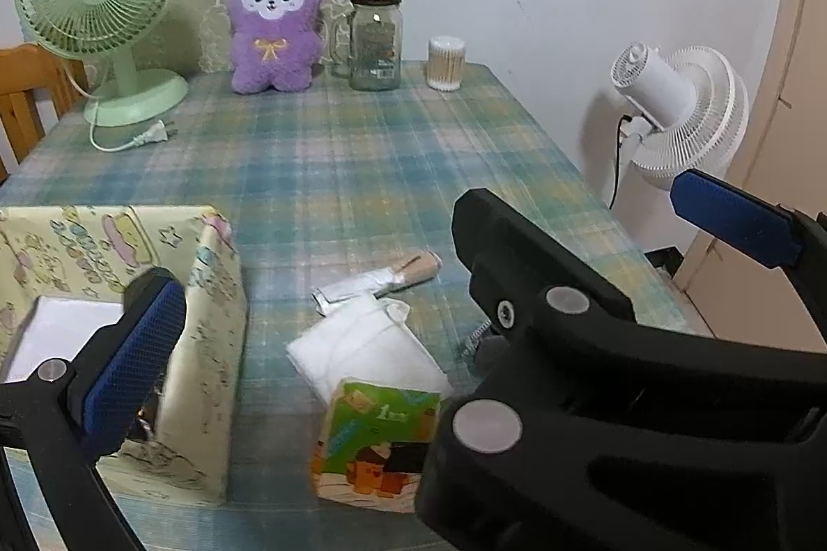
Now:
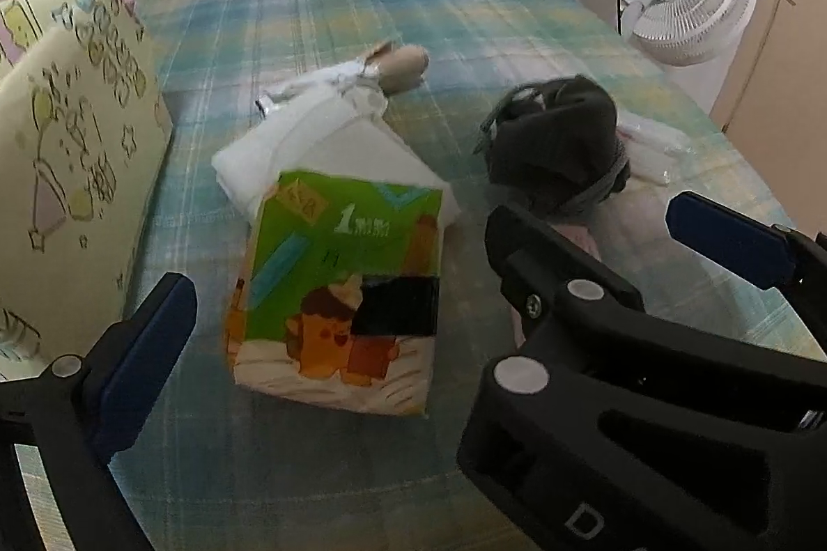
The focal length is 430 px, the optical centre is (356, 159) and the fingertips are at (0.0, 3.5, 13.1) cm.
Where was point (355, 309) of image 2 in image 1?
[386, 459]
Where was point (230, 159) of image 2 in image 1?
[300, 349]
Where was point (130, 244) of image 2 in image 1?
[233, 403]
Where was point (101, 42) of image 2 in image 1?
[216, 283]
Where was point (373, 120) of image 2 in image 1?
[400, 326]
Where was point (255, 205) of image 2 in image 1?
[322, 388]
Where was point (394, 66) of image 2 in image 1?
[416, 274]
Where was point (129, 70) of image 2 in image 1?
[229, 288]
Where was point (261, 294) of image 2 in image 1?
[333, 450]
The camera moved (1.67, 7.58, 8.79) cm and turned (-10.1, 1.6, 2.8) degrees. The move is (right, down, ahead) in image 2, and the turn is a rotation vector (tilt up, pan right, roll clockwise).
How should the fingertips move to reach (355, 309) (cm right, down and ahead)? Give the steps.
Match in image 1: (386, 459)
Lens distortion: too large to triangulate
Depth by eye ≈ 11.7 cm
Right of the camera ≈ 0.0 cm
Down from the camera ≈ 4.3 cm
Offset = (right, down, depth) - fingertips = (0.0, 4.3, 11.7) - (0.0, 3.5, 13.1) = (0.0, 0.8, -1.4) cm
Between the fingers? yes
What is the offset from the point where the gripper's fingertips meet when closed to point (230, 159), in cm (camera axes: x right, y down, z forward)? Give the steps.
Match in image 1: (300, 349)
Lens distortion: too large to triangulate
Depth by eye ≈ 17.8 cm
Right of the camera ≈ -5.4 cm
Down from the camera ≈ 0.0 cm
Offset = (right, down, depth) - fingertips = (-5.4, 0.0, 17.8) - (0.0, 3.5, 13.1) = (-5.4, -3.5, 4.7) cm
Between the fingers? no
